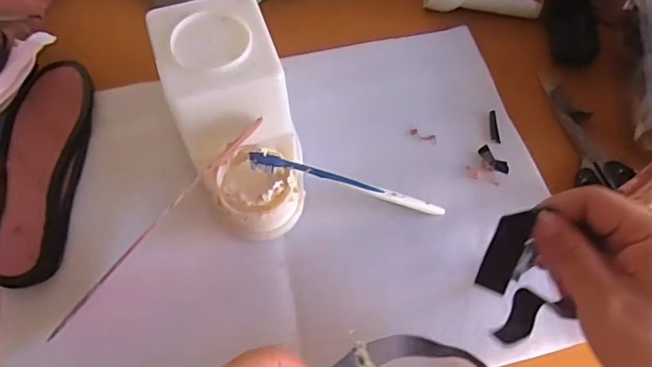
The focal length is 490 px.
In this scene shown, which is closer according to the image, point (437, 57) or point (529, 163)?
point (529, 163)

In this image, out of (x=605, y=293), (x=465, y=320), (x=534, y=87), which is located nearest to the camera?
(x=605, y=293)

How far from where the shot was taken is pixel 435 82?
53.1 cm

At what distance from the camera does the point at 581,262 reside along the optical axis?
257mm

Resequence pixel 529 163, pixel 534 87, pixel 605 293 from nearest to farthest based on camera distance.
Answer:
pixel 605 293
pixel 529 163
pixel 534 87

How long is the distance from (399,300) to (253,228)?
14.3 centimetres

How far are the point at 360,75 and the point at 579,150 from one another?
24.1 centimetres

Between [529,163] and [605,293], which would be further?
[529,163]

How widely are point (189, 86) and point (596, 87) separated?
423 millimetres

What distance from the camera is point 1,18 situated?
0.52m

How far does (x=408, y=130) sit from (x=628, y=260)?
28.6 cm

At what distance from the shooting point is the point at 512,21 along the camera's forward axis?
0.58 meters

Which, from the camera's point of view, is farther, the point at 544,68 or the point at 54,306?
the point at 544,68

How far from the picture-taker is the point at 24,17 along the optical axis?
0.54m

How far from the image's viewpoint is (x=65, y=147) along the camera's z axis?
0.49 metres

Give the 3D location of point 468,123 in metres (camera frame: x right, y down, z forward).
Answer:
(0.149, -0.062, 0.509)

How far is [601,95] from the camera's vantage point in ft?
1.71

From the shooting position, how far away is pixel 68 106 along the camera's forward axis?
0.52 meters

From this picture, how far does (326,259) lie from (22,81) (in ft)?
1.16

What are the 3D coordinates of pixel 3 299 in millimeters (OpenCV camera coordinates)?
(-277, 101, 424)

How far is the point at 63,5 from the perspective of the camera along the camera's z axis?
607 millimetres

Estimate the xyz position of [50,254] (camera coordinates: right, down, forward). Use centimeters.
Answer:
(-24.7, 6.5, 44.4)

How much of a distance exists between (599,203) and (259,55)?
28.1 centimetres
